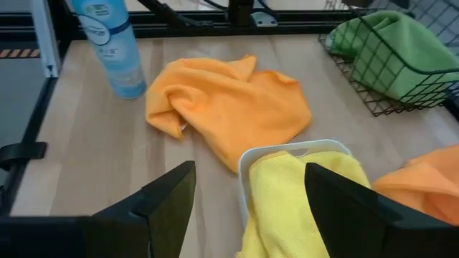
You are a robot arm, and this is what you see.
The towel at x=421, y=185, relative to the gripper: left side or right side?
Right, no doubt.
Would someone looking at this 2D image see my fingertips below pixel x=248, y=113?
Yes.
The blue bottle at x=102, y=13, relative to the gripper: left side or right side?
Left, no doubt.
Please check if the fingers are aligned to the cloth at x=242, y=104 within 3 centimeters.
No
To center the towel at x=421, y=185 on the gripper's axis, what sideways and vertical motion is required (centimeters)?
The sideways and vertical offset from the gripper's axis to the towel at x=421, y=185 is 22.7 centimeters right and 11.1 centimeters down.
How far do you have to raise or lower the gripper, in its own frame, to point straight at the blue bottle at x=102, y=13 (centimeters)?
The gripper should go 8.9 centimeters up.
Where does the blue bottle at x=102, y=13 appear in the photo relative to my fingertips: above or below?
In the photo, the blue bottle at x=102, y=13 is above the fingertips.
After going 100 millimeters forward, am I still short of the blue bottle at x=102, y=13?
Yes
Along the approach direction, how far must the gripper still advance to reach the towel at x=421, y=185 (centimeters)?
Roughly 15.0 centimeters ahead of the tips.
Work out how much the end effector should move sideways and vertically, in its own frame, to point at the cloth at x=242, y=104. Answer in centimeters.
Move the gripper 0.8 centimeters right and 3.9 centimeters down.
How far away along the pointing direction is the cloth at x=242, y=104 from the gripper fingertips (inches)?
The cloth at x=242, y=104 is 10.8 inches ahead.
